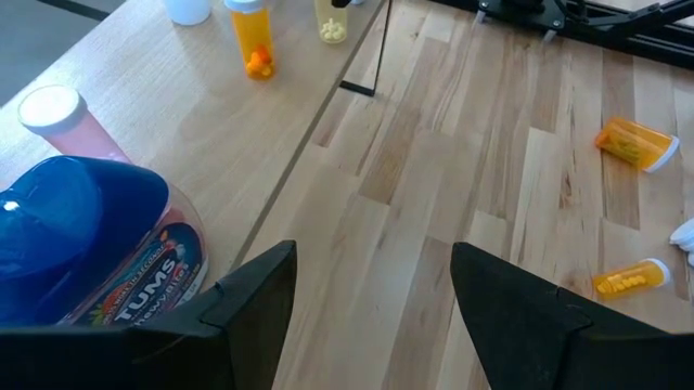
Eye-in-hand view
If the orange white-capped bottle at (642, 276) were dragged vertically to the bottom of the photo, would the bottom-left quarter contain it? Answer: No
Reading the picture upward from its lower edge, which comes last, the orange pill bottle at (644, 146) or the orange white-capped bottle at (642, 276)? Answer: The orange pill bottle
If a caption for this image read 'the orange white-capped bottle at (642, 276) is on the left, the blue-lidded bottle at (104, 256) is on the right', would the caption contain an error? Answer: Yes
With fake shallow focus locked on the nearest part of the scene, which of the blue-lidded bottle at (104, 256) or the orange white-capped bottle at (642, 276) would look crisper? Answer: The blue-lidded bottle
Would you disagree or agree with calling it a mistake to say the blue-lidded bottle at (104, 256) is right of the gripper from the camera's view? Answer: Agree
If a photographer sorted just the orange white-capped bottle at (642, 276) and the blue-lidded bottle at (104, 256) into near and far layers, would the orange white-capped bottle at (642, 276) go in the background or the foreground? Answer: The background
